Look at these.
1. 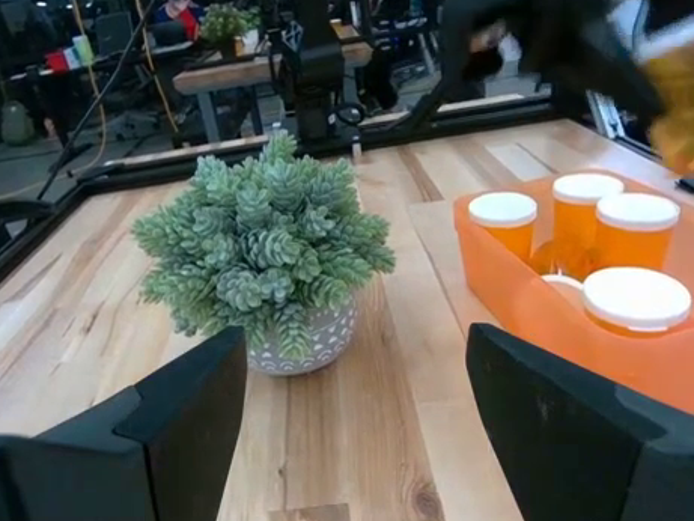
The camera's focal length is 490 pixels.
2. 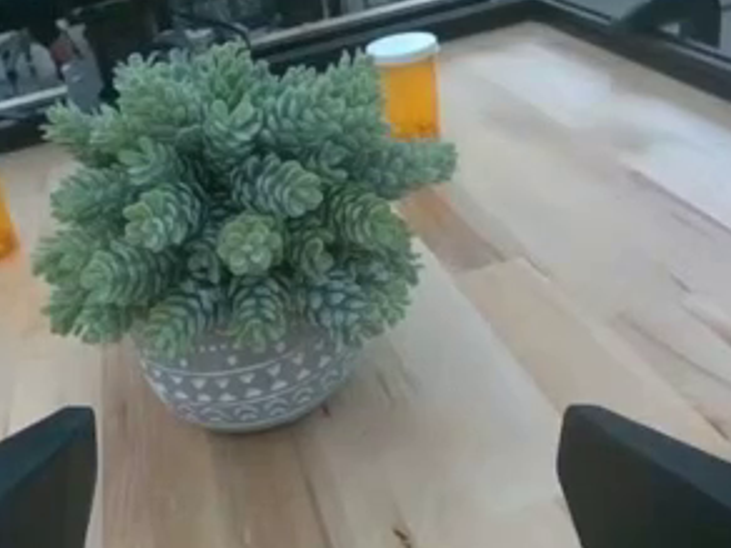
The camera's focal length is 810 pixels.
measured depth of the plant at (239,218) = 26.0 cm
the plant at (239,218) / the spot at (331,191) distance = 3.6 cm
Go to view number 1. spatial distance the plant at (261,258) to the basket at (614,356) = 17.9 cm
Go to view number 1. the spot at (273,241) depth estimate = 25.3 cm
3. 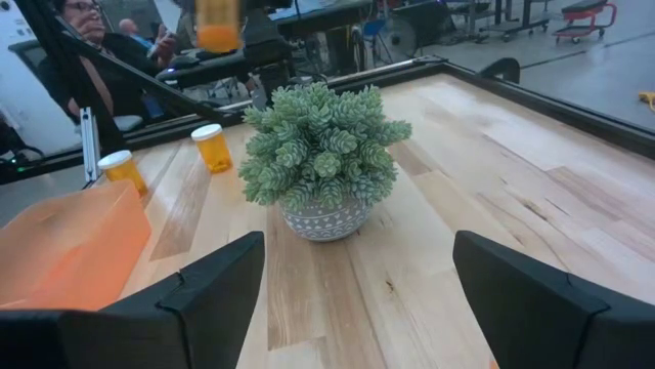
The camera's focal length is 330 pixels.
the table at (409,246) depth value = 30.0 cm
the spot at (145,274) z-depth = 34.2 cm
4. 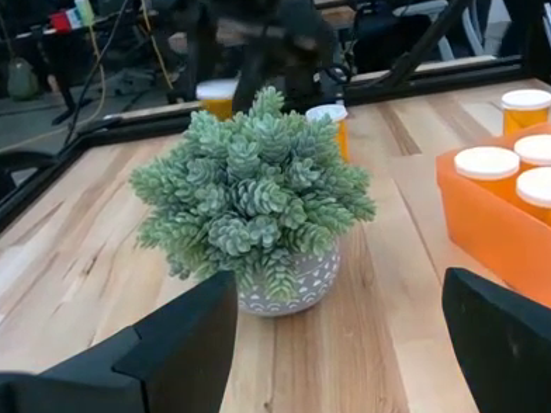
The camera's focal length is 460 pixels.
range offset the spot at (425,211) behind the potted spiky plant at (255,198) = 15.5 cm
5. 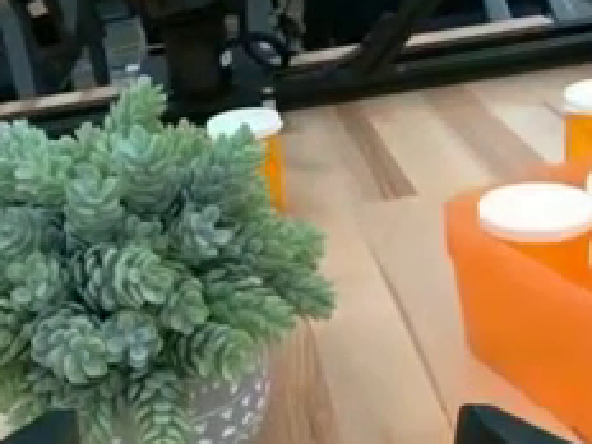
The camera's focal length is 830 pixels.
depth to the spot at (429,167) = 58.8 cm
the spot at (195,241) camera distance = 26.8 cm
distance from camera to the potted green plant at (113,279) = 25.1 cm
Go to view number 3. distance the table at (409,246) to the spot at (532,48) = 434.5 cm
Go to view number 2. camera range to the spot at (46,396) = 36.1 cm
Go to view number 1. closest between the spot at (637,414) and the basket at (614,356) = the spot at (637,414)
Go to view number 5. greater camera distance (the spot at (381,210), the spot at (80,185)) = the spot at (381,210)
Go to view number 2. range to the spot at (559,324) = 36.4 cm
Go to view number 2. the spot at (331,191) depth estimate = 27.8 cm
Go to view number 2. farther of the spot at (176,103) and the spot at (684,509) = the spot at (176,103)
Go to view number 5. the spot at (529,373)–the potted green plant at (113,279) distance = 18.3 cm
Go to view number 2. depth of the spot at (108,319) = 27.0 cm
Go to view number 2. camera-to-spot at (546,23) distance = 74.2 cm
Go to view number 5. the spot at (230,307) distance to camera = 27.1 cm
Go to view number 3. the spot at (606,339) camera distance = 5.4 cm
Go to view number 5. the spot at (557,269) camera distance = 35.0 cm
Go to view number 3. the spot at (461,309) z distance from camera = 23.7 cm
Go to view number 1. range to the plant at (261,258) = 25.4 cm
